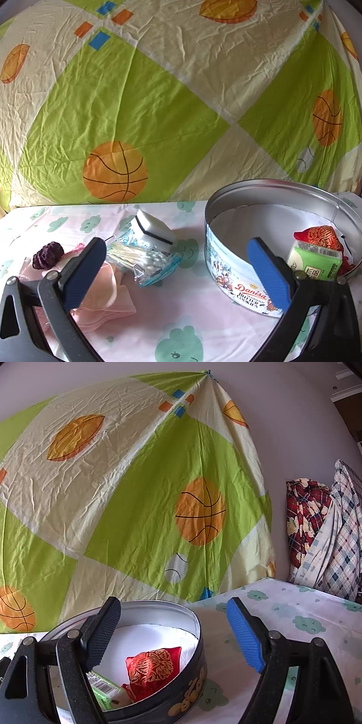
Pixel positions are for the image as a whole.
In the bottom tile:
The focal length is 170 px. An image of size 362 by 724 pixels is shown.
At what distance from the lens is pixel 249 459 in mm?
424

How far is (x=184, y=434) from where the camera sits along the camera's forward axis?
389mm

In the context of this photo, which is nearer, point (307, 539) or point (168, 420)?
point (168, 420)

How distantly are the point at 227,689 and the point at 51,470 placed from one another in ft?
1.663

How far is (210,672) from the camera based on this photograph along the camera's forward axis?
7.11 inches

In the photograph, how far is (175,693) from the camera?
0.373ft

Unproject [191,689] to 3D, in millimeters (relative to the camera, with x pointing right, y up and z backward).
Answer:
(13, -153, -131)

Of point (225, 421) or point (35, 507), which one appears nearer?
point (35, 507)

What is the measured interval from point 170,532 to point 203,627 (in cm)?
22.1

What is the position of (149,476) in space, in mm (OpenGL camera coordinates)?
(-70, 154, -369)

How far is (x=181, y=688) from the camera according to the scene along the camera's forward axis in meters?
0.120

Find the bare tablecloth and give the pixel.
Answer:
(338, 629)

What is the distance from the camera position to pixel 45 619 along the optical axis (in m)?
0.304

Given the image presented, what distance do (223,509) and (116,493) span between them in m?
0.261

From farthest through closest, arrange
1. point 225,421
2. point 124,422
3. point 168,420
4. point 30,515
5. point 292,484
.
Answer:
point 292,484
point 225,421
point 168,420
point 124,422
point 30,515

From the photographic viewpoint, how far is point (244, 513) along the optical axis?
426 mm

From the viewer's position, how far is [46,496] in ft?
0.914

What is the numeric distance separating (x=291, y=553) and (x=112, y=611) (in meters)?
0.600
